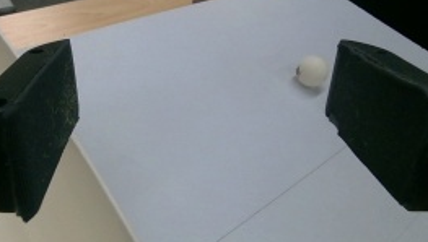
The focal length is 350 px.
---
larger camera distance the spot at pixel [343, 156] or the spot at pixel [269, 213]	the spot at pixel [343, 156]
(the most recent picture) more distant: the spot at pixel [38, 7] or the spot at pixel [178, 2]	the spot at pixel [38, 7]
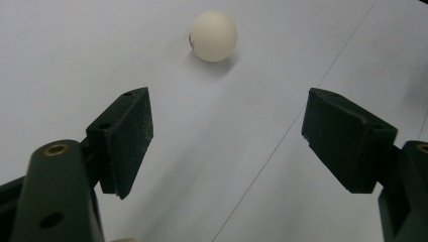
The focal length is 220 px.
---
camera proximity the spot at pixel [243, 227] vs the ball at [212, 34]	the spot at pixel [243, 227]
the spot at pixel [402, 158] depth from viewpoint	7.0 cm
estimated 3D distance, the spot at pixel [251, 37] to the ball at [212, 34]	6.8 cm
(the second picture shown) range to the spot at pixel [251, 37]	21.6 cm
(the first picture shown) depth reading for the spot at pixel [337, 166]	39.3 cm
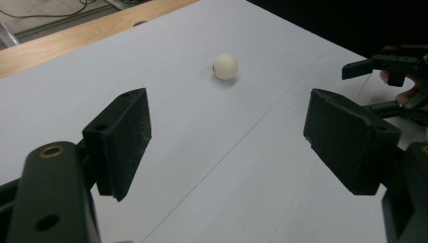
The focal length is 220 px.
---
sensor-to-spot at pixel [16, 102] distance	28.1 cm
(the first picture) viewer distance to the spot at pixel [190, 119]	38.4 cm
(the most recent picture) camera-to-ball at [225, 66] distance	32.6 cm
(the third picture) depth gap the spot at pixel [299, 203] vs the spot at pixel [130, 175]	15.6 cm
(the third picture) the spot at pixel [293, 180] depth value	26.0 cm
